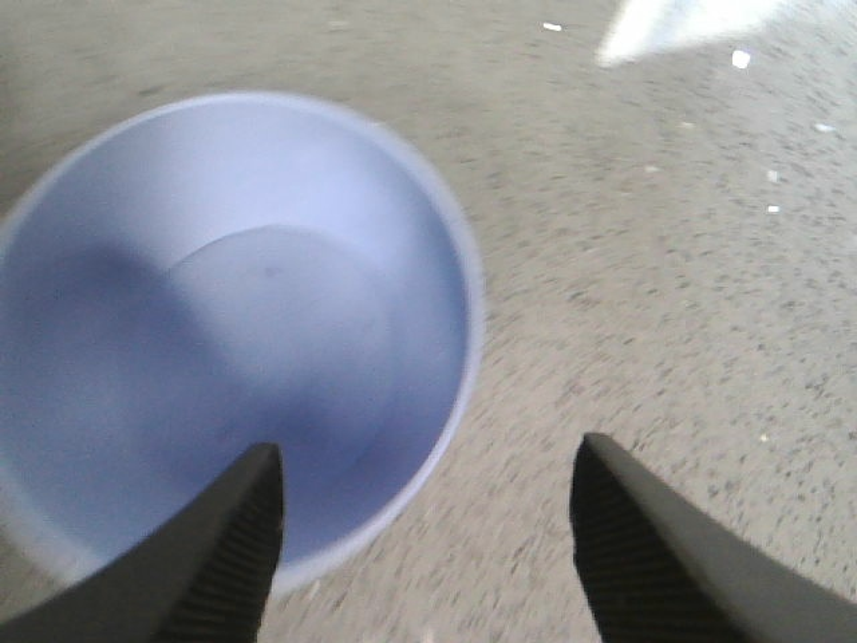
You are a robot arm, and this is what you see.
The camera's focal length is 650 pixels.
What forward distance along the gripper's pointing direction separates the fingertips from the blue bowl at <245, 268>?
A: 28.9 cm
B: 15.9 cm
Answer: B
The gripper must shift which way to line up with the blue bowl at <245, 268>, left or right?
A: left
B: right
Answer: A
